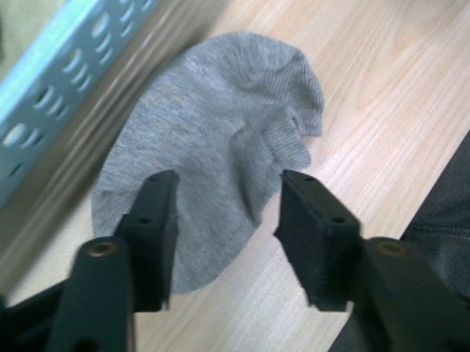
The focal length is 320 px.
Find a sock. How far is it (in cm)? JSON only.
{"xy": [218, 125], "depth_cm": 14.7}
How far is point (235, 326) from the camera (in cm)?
17.4
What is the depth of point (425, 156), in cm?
19.4
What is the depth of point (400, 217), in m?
0.19
